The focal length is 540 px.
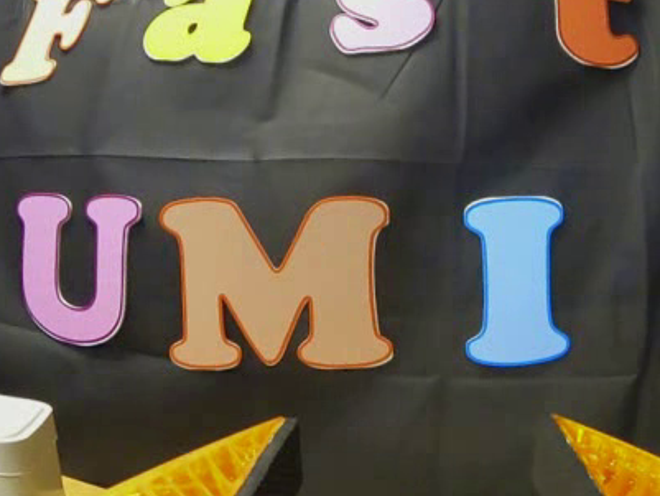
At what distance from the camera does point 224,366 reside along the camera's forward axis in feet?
2.658

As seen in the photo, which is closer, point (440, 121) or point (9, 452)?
point (9, 452)

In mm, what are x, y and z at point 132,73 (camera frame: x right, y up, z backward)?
(-381, 363, -925)

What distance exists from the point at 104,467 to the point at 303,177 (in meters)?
0.693

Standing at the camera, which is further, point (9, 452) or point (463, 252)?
point (463, 252)

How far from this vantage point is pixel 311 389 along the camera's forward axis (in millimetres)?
793

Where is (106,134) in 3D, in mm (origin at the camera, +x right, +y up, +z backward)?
(-410, 226, -904)

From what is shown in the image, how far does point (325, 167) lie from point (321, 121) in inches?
3.64

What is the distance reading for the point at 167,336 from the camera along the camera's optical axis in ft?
2.748

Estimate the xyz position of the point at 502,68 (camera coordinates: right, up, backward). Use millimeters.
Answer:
(277, 336, -811)

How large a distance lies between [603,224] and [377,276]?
0.361 meters

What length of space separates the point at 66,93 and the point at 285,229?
1.820 feet

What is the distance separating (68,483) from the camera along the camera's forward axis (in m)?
0.834

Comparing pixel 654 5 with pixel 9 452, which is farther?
pixel 654 5

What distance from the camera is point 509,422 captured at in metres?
0.740

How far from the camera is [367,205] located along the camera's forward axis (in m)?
0.807

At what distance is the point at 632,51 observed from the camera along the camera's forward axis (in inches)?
31.51

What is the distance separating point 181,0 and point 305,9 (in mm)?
257

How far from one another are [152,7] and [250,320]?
719mm

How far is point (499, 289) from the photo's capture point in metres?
0.764

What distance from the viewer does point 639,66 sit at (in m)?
0.798
